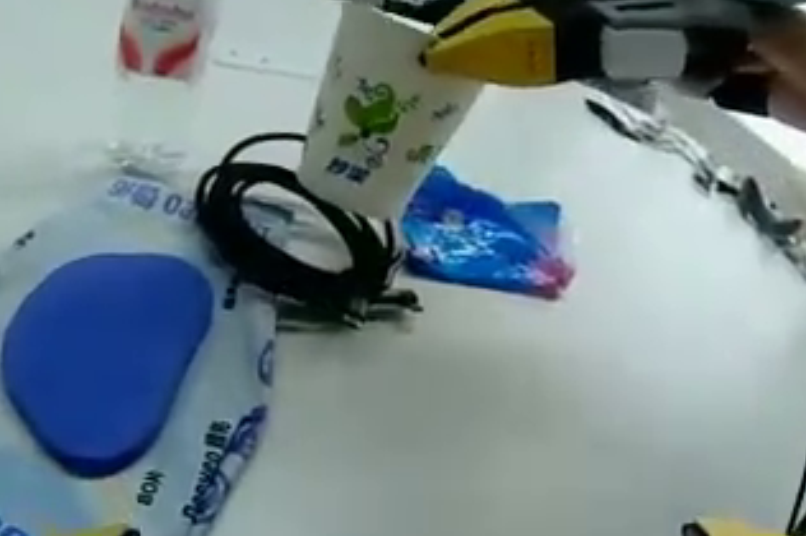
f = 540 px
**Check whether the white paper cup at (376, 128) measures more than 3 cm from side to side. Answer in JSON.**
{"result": true}

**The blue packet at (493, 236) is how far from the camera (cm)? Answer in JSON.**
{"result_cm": 35.5}

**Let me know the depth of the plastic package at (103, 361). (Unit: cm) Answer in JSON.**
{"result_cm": 17.5}

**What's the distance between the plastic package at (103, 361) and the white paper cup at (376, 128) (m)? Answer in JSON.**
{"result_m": 0.140}

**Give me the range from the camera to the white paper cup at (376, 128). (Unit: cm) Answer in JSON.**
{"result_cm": 21.2}

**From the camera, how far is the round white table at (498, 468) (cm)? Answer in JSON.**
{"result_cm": 22.7}

